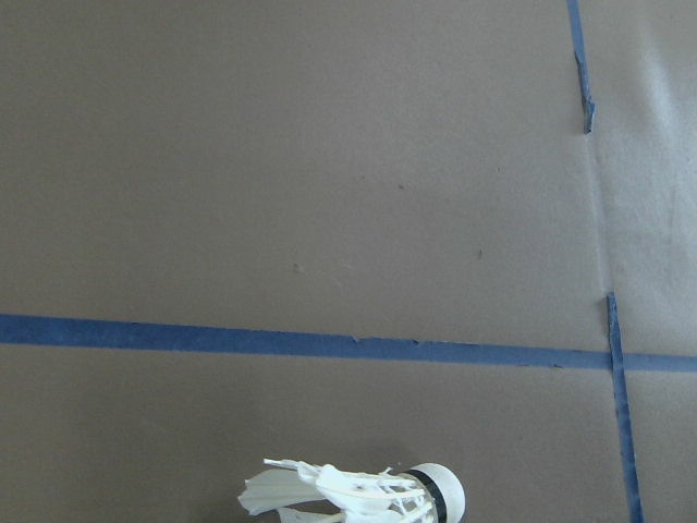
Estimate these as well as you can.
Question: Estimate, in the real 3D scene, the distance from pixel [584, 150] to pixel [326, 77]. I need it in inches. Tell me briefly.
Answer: Close to 7.2 inches.

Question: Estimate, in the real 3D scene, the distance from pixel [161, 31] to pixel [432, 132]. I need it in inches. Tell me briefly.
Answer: Close to 5.7 inches.

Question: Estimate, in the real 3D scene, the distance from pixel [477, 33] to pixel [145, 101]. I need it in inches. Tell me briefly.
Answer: Close to 8.2 inches.

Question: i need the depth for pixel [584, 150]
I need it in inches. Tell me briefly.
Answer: Depth: 13.3 inches.

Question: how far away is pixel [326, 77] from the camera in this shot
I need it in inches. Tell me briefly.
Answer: 10.2 inches or so.

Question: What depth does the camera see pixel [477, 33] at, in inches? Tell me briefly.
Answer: Roughly 12.5 inches.

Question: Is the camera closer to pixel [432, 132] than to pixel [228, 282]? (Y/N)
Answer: N

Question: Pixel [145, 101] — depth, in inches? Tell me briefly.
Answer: The depth is 8.6 inches.

